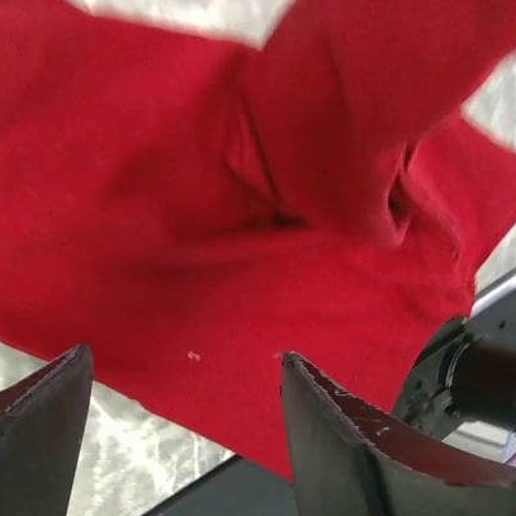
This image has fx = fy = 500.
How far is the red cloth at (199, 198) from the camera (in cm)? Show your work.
True span ≈ 21.4 cm
Endpoints: (199, 37), (199, 432)
Span in the image = 432 - 37 = 395 px
Distance = focal length × true span / span in the image = 500 × 21.4 / 395 = 27.1 cm
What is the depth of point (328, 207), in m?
0.243
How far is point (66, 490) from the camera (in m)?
0.125
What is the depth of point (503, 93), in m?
0.387
